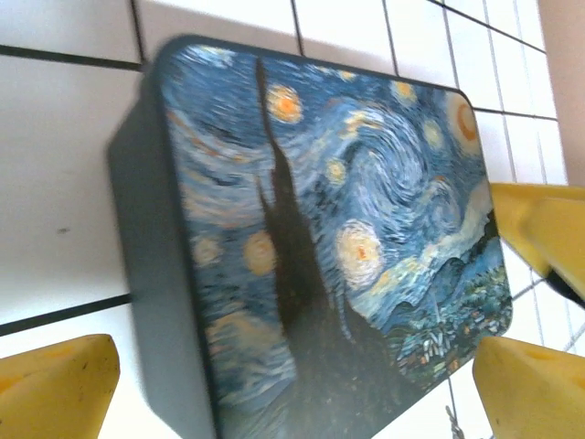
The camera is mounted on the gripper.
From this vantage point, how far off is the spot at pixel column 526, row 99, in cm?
about 46.0 centimeters

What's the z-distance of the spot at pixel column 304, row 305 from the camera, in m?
about 0.107 meters

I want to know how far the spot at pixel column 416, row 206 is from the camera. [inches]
about 5.8 inches

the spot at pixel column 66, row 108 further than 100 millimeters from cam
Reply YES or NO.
YES

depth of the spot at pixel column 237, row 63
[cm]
about 10.3 centimeters

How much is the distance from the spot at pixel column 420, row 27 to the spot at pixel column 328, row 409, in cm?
about 32.5 centimeters

